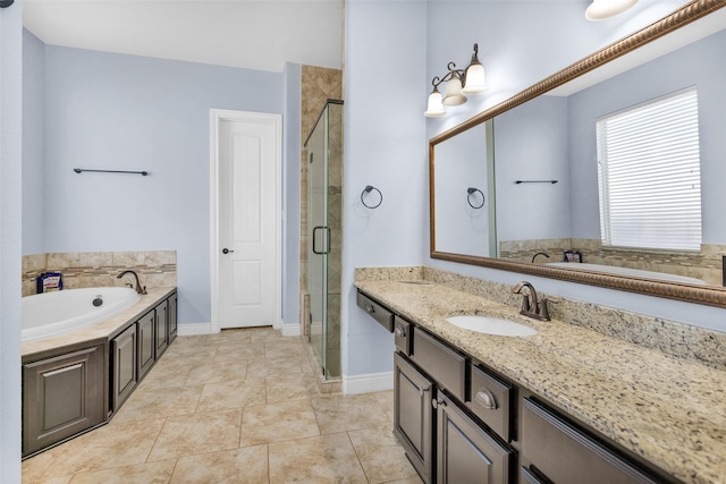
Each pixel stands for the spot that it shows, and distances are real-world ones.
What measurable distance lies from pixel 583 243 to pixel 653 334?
1.35 feet

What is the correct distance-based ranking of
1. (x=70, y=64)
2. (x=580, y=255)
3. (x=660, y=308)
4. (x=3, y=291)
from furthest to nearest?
(x=70, y=64)
(x=580, y=255)
(x=660, y=308)
(x=3, y=291)

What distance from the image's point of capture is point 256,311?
430cm

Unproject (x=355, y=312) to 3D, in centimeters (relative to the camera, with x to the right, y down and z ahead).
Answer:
(-5, 51, 261)

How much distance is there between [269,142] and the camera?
4262mm

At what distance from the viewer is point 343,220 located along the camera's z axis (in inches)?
104

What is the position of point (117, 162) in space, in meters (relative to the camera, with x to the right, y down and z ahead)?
(-2.54, -0.82, 3.74)

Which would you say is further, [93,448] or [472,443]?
[93,448]

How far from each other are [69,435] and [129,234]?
2247 mm

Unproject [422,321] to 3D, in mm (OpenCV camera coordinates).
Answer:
(247, 329, 1499)

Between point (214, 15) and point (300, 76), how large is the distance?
108 cm

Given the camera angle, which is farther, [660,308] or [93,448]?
[93,448]

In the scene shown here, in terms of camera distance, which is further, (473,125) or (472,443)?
(473,125)

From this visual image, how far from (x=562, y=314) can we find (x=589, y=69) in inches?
37.7

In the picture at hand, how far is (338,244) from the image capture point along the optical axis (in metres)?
2.71

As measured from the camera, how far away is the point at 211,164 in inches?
158

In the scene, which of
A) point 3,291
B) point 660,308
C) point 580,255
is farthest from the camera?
point 580,255

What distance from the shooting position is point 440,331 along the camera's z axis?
135cm

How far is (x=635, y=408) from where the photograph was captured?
75cm

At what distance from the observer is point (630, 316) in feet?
3.97

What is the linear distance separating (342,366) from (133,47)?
12.2 feet

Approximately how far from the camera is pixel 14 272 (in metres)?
0.66

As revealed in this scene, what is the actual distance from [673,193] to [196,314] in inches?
163
